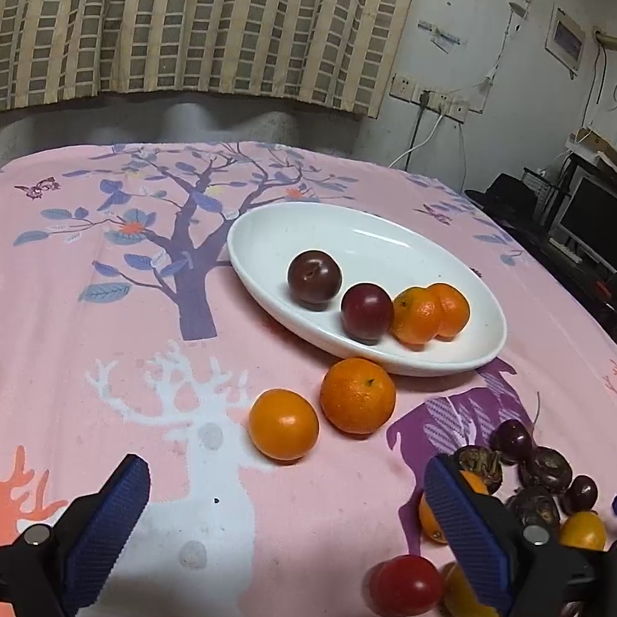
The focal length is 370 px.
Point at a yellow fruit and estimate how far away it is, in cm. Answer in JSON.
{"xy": [462, 602], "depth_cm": 12.6}
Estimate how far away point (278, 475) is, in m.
0.185
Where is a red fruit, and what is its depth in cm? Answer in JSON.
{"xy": [405, 585], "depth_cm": 12.9}
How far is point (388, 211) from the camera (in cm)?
50.7
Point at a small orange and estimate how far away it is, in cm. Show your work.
Position in the image: (358, 394)
Edge pixels: (330, 369), (383, 422)
Apparent span = √((383 - 330)² + (422 - 369)²) = 75 px
Real span ≈ 4.3 cm
Distance = focal length · real span / apparent span = 370 · 4.3 / 75 = 21.2 cm
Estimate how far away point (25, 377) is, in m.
0.185
